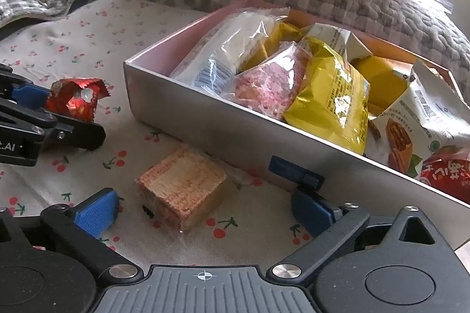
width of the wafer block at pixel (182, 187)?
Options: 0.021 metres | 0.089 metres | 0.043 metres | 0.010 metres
0.043 metres
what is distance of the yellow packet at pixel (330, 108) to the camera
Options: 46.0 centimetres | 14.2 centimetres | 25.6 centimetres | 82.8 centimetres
14.2 centimetres
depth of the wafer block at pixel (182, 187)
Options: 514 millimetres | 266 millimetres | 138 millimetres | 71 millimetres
138 millimetres
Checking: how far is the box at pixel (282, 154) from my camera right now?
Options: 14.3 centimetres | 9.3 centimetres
14.3 centimetres
